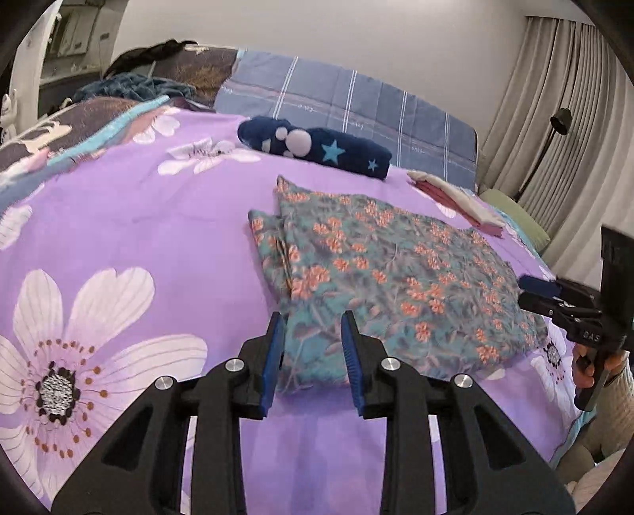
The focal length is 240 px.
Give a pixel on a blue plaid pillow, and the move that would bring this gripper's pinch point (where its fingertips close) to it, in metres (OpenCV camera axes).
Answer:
(337, 99), offset (0.107, -0.777, 0.840)

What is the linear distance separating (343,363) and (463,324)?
14.8 cm

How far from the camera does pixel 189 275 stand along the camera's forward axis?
0.182 metres

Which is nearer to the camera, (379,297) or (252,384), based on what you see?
(252,384)

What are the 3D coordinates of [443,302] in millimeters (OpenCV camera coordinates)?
(131, 46, 220)

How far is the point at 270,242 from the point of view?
0.707 feet

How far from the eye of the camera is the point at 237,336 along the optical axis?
0.154 m

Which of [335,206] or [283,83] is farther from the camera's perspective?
[283,83]

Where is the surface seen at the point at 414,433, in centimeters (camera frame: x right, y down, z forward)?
(2.5, 4.3, 4.5)

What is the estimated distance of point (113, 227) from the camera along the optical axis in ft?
0.649

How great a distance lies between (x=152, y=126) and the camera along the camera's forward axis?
17.85 inches

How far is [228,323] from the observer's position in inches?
6.31

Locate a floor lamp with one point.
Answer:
[561, 119]

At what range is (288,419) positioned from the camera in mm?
118

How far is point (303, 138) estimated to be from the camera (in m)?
0.498

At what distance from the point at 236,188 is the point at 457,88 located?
1.688m

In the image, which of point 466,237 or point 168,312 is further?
point 466,237

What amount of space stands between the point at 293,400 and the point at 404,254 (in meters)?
0.215

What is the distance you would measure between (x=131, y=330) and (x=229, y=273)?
0.311 ft

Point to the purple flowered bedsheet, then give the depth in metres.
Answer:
(139, 222), 0.216 metres
